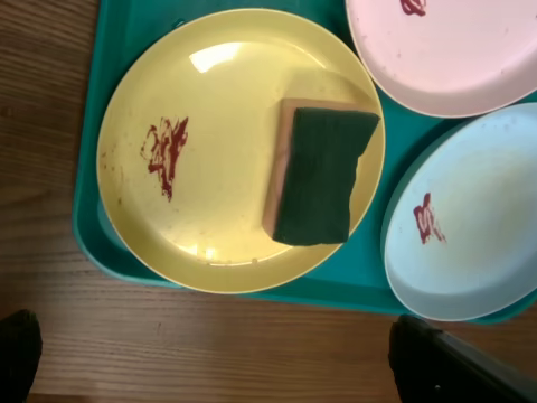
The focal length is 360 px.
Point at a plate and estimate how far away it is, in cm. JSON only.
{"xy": [245, 57], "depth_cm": 22.4}
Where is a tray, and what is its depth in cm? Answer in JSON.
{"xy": [345, 284], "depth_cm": 30.6}
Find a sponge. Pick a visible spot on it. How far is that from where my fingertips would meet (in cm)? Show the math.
Where the fingertips would meet: at (212, 331), depth ~ 9.5 cm
Sponge: at (328, 129), depth ~ 21.6 cm
Forward = object depth - fingertip depth = 21.6 - 9.5 = 12.1 cm
Right of the fingertips ~ 6.8 cm
Down from the fingertips ~ -7.7 cm
Total distance = sqrt(forward**2 + right**2 + down**2) = sqrt(12.1**2 + 6.8**2 + (-7.7)**2) = 15.9 cm
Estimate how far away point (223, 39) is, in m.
0.22
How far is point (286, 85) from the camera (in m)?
0.23
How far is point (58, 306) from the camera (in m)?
0.27
